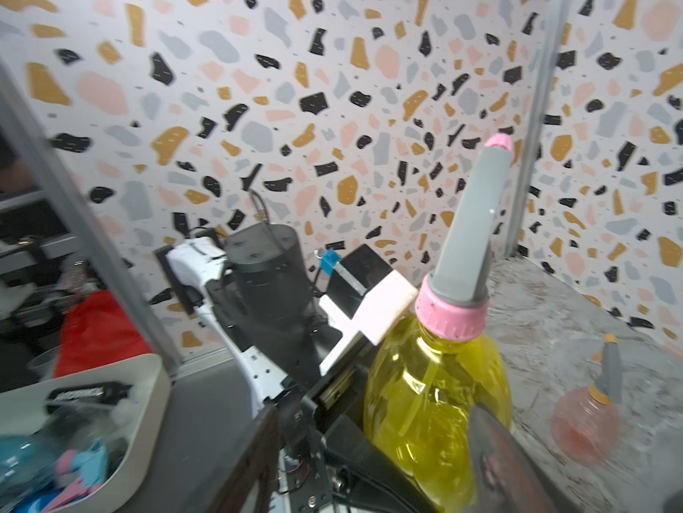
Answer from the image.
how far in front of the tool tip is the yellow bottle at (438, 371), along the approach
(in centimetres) 3.4 cm
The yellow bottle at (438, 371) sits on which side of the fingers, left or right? right
